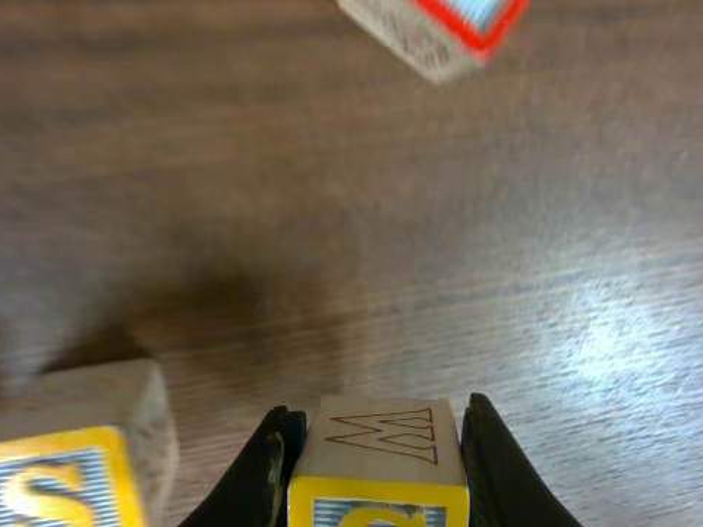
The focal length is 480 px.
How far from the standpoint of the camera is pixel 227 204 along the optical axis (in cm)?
11.5

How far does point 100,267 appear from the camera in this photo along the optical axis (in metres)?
0.114

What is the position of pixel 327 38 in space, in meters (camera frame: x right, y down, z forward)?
(-0.005, -0.052, 0.110)

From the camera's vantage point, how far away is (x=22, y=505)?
0.093 m

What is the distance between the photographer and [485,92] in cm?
11.7

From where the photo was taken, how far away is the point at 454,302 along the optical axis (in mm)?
129

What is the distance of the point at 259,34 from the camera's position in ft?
0.354

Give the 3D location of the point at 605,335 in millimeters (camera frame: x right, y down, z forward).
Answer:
(75, 21, 137)

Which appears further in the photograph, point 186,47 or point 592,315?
point 592,315

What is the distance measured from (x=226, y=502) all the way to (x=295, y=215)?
0.071m

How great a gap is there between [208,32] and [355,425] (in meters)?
0.090

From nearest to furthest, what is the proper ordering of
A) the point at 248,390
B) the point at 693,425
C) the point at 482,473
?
the point at 482,473 → the point at 248,390 → the point at 693,425

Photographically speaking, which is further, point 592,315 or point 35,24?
point 592,315

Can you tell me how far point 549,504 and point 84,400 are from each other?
9.3 cm

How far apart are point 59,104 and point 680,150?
15.7cm

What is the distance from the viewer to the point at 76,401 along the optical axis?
0.336 ft

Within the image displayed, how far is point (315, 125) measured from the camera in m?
0.114

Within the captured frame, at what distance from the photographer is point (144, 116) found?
10.9 cm

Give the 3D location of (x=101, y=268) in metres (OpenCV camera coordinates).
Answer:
(-0.059, 0.001, 0.114)

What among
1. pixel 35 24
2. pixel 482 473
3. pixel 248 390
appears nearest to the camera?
pixel 482 473

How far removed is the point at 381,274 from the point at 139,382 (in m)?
0.063

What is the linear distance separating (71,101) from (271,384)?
81 millimetres

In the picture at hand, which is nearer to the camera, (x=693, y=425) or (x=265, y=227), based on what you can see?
(x=265, y=227)
